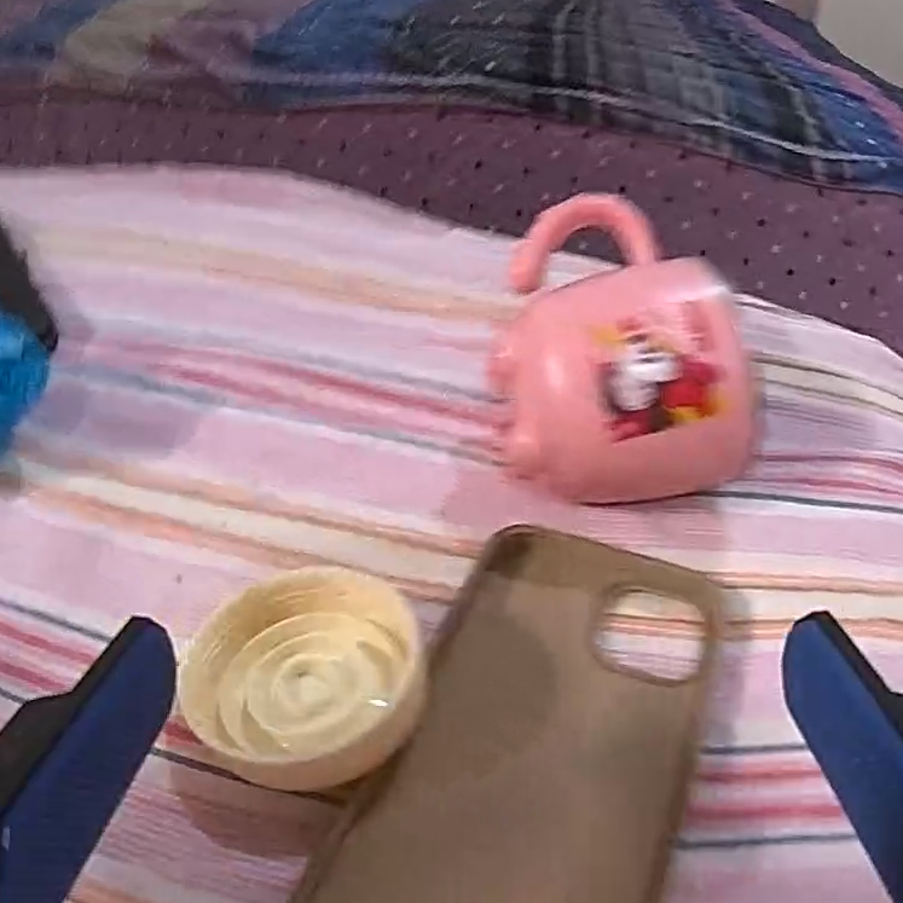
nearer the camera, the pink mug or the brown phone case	the brown phone case
